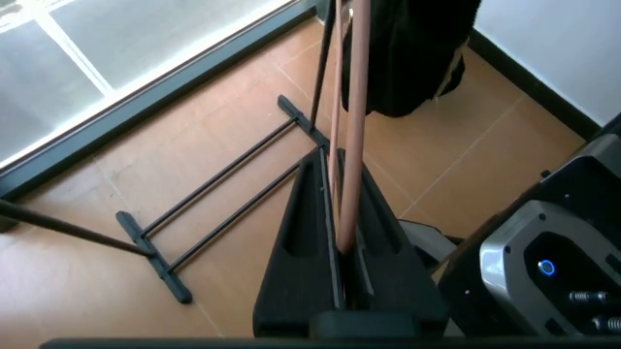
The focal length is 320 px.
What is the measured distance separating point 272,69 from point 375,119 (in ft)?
1.939

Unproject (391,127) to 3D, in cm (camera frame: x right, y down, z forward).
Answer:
(38.8, -22.9, 149.4)

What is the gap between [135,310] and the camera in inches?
46.77

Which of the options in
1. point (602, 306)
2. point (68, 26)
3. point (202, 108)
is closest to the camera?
point (602, 306)

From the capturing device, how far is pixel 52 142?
53.08 inches

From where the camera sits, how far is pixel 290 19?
172.3 cm

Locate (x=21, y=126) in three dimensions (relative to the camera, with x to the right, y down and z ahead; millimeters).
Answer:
(-1119, -194, 1216)

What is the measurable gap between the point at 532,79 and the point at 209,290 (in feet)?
5.892

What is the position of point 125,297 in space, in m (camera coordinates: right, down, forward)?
(-0.704, 0.465, 1.202)

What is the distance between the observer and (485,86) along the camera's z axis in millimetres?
1622

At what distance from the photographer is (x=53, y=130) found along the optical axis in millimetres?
1339

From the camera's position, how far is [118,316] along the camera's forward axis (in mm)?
1178

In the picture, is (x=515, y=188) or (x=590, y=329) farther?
(x=515, y=188)

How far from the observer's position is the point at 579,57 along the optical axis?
136.1cm

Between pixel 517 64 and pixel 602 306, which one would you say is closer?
pixel 602 306

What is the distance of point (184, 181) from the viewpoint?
4.495 feet

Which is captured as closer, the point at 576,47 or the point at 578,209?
the point at 578,209

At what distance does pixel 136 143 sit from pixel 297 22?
1064 mm

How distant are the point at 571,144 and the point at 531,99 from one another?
0.292 m

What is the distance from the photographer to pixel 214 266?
1.256 m

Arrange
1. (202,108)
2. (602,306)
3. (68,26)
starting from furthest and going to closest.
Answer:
1. (202,108)
2. (68,26)
3. (602,306)

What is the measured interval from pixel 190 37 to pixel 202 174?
0.688 m

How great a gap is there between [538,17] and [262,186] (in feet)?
4.722
